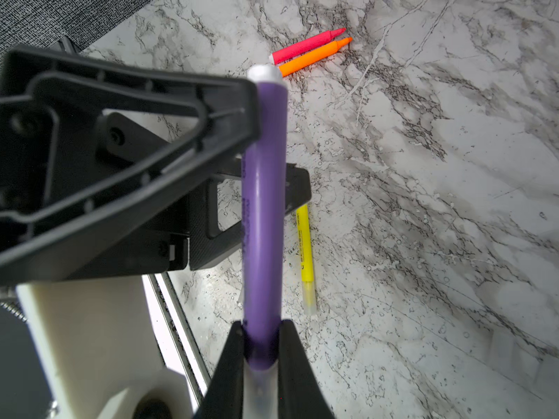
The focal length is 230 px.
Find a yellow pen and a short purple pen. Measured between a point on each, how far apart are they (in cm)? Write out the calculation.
Yellow pen: pixel (305, 233), depth ≈ 29.2 cm
Short purple pen: pixel (263, 162), depth ≈ 7.1 cm
Difference in the image plane ≈ 6.9 cm
Depth difference = 29.2 − 7.1 = 22.1 cm
Distance = √(difference in the image plane² + depth difference²) = √(6.9² + 22.1²) = 23.2 cm
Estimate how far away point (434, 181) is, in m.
0.29
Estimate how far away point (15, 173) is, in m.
0.06
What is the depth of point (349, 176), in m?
0.31
